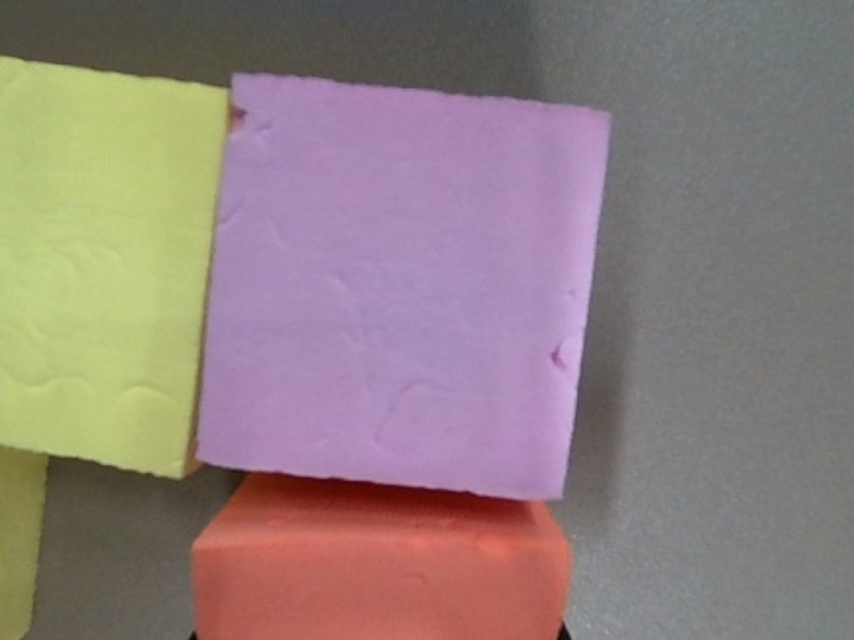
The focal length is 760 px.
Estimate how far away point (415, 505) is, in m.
0.129
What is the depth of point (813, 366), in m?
0.177
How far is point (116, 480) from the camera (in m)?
0.184
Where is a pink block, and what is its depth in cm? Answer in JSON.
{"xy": [403, 289], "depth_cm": 12.0}
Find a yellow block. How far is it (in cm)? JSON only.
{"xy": [30, 262], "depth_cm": 12.1}
